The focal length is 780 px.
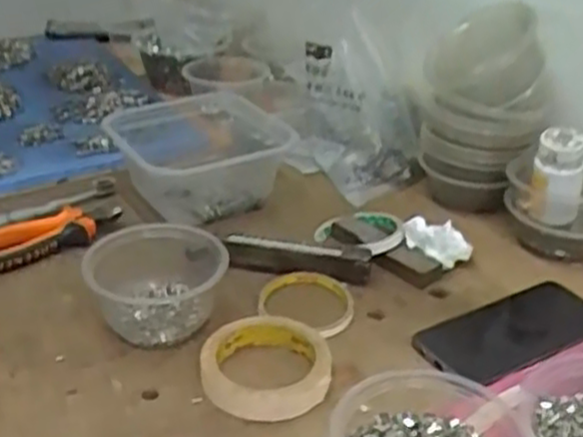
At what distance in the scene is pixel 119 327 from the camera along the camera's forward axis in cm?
62.4

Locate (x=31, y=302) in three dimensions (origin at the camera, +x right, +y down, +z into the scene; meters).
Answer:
(-0.224, 0.073, 0.664)

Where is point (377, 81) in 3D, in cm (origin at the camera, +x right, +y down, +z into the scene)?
(9.9, -15.7, 89.1)

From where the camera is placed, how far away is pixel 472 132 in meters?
0.770

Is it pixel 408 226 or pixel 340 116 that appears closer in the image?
pixel 408 226

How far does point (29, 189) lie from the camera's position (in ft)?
2.710

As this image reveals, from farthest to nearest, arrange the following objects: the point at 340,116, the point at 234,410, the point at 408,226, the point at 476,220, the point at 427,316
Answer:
the point at 340,116 > the point at 476,220 > the point at 408,226 > the point at 427,316 > the point at 234,410

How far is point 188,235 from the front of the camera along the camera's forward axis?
2.214ft

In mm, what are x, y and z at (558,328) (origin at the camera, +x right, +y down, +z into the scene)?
(254, 105, 744)

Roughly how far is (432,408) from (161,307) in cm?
23.9

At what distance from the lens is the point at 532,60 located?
0.744 metres

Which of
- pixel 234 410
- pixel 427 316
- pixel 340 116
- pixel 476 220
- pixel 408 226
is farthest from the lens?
pixel 340 116

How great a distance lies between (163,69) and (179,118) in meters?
0.236

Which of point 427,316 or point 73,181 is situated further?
point 73,181

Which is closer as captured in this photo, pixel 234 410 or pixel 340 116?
pixel 234 410

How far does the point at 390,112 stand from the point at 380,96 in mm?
46

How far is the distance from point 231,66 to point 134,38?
220 millimetres

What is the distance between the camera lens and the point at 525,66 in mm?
746

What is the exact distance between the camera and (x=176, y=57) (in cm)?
105.4

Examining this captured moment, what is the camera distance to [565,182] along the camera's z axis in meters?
0.700

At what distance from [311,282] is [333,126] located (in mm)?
267

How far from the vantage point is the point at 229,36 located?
3.781ft

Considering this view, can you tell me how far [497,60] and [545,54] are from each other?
44mm
